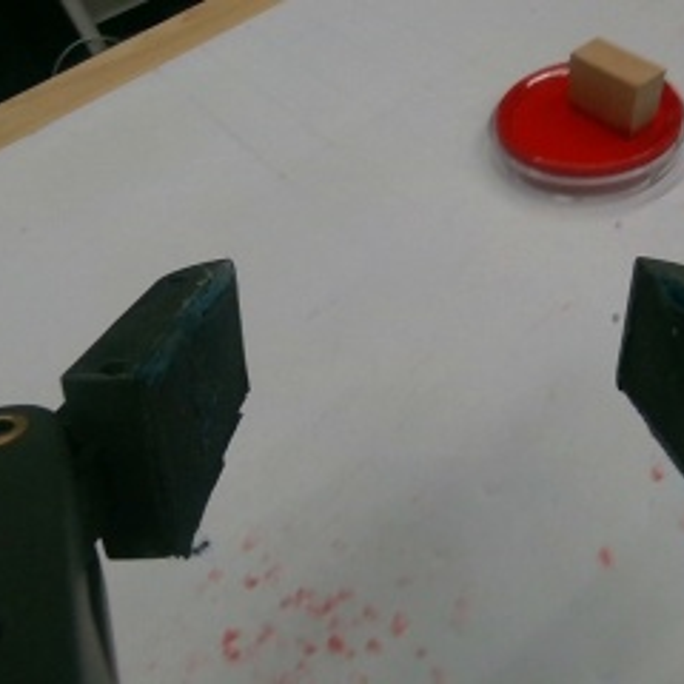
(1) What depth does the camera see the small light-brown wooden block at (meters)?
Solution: 0.232
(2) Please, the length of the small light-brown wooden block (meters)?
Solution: 0.037
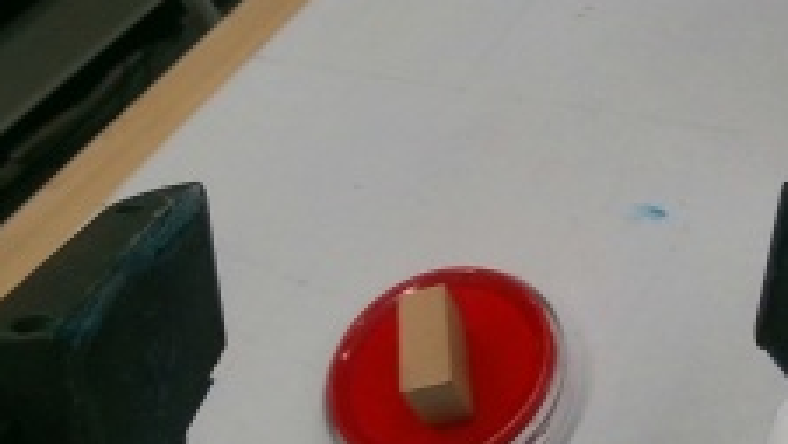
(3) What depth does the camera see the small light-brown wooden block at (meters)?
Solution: 0.218
